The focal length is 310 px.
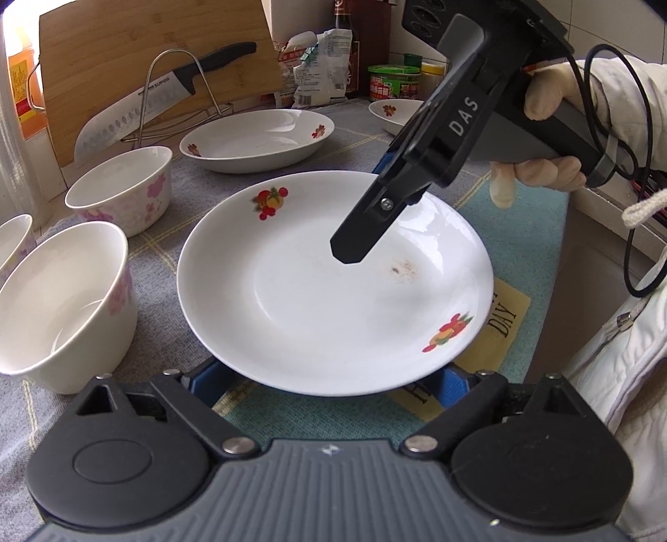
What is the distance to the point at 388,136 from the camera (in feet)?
1.264

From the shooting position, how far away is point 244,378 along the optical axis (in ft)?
0.478

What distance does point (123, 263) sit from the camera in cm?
12.5

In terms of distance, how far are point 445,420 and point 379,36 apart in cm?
70.4

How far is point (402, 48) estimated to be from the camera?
0.539 metres

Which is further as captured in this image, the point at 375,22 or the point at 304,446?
the point at 375,22

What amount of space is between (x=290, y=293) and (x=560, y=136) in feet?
0.653

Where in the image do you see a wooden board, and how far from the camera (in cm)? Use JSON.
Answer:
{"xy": [146, 54], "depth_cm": 27.3}

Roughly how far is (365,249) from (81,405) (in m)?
0.134

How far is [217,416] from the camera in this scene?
71 mm

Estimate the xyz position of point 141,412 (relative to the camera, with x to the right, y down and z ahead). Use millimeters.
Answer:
(-64, 45, 84)

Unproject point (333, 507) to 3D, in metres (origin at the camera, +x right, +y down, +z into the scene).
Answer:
(0.001, 0.039, 0.043)

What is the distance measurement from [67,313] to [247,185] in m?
0.198

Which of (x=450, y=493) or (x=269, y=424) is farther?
(x=269, y=424)

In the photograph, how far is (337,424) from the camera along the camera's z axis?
0.430 ft

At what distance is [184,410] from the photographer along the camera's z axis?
0.072 meters

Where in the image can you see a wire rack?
[162,104]

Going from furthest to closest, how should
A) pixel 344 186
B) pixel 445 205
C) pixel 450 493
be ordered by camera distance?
pixel 344 186 → pixel 445 205 → pixel 450 493

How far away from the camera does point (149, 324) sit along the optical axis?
6.55 inches
